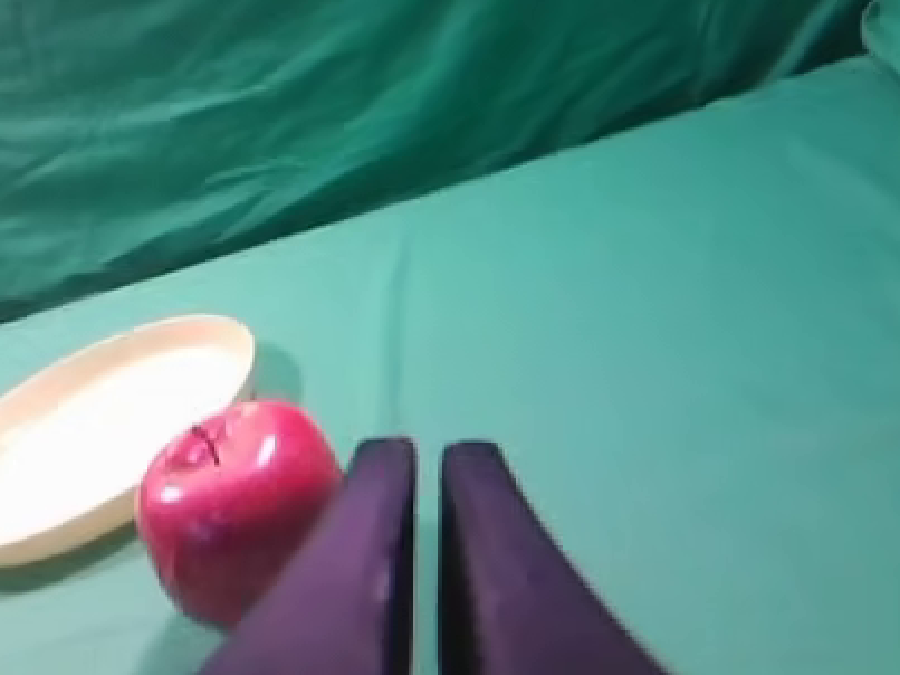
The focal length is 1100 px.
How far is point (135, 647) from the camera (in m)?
0.43
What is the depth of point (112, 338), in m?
0.66
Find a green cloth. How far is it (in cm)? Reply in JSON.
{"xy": [789, 340], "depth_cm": 45.4}
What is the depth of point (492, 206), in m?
0.69
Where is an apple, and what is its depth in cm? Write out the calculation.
Pixel: (233, 495)
Edges: (161, 580), (308, 414)
Size in the image = √((308 − 161)² + (580 − 414)²) = 222 px
Real size ≈ 7.6 cm
Distance from the camera = focal length × real size / size in the image = 1100 × 7.6 / 222 = 37.7 cm
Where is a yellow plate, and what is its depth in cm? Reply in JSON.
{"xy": [34, 479], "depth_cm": 57.8}
